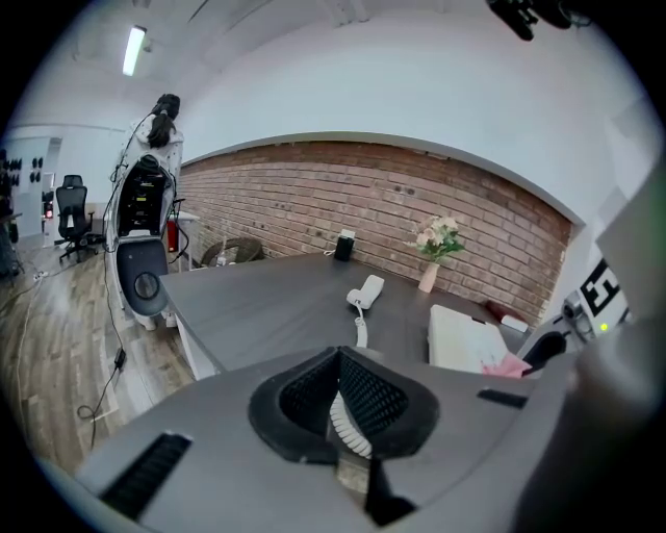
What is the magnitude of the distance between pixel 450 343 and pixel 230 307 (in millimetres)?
357

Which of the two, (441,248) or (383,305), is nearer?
(383,305)

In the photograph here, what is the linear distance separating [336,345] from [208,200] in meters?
2.11

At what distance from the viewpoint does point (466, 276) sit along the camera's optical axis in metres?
0.67

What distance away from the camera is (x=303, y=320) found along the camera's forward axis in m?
0.26

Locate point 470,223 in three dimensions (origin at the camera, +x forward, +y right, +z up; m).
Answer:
(0.630, 0.681, 0.219)

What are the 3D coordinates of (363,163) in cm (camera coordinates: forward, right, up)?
(79.2, 16.1, 58.5)

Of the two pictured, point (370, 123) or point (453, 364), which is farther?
point (370, 123)

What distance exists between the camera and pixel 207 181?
4.705ft

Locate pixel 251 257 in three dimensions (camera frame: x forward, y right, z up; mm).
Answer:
(943, -543, 59)

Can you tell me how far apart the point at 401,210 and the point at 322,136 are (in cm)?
63.6

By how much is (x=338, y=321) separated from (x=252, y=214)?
48.88 inches

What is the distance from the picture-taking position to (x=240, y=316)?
0.22m

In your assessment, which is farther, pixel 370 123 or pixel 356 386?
pixel 370 123

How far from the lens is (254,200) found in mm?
1142

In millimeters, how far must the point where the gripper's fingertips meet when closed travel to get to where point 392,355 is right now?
163

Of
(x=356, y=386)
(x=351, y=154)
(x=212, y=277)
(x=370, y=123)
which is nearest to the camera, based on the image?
(x=356, y=386)

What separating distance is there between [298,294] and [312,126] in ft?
3.18

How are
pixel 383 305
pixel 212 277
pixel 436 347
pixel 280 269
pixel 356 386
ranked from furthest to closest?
pixel 280 269, pixel 383 305, pixel 212 277, pixel 436 347, pixel 356 386

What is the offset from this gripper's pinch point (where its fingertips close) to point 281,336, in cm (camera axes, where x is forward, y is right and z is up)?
(9.8, -8.5, -4.7)

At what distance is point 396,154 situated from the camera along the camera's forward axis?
71.5 centimetres

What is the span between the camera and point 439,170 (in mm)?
646

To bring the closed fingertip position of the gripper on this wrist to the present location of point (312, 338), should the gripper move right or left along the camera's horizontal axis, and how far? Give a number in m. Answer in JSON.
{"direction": "left", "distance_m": 0.042}

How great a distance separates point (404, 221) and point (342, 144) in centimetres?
60.1

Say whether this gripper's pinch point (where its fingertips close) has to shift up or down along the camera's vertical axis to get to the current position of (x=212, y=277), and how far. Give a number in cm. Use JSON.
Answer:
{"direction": "up", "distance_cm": 3.0}

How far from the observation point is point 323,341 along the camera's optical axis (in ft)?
0.72

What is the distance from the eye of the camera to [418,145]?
59.6 centimetres
